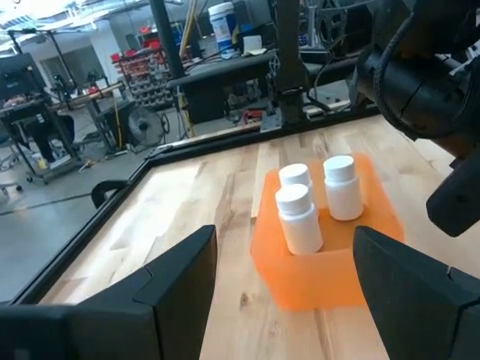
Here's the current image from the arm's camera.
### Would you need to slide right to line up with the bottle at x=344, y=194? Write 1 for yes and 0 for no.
1

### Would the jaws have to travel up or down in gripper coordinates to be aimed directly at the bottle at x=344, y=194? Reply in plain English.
The gripper should go down.

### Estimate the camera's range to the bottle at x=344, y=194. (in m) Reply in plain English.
About 0.353 m from the camera.

